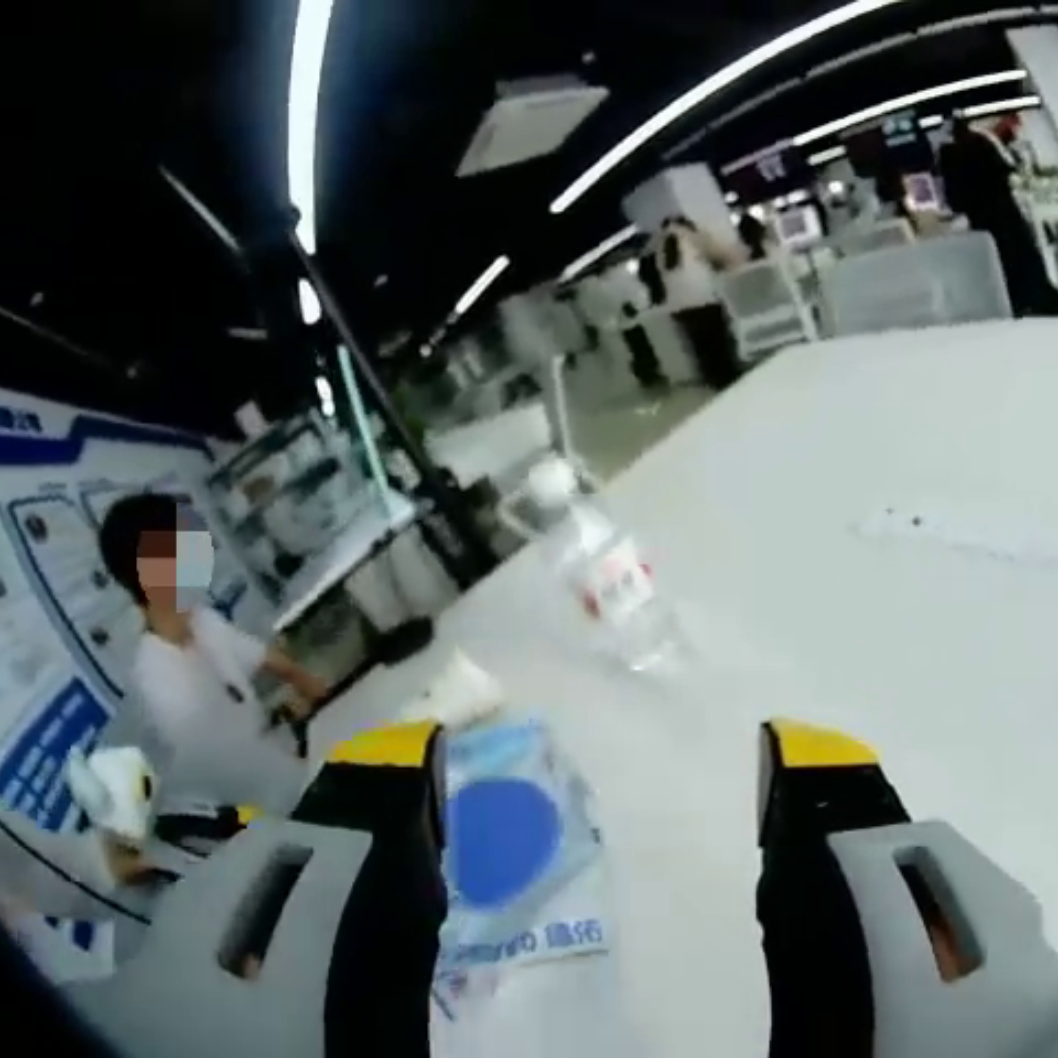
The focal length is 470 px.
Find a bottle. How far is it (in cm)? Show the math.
Location: (600, 563)
Edge pixels: (564, 584), (633, 540)
Span in the image = √((633 - 564)² + (584 - 540)²) = 82 px
Physical span ≈ 5.6 cm
Distance = focal length × physical span / span in the image = 470 × 5.6 / 82 = 32.1 cm
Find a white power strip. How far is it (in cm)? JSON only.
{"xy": [973, 530], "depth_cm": 27.0}
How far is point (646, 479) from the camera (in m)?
0.684
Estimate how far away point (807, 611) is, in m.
0.314
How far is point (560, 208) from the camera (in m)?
3.611
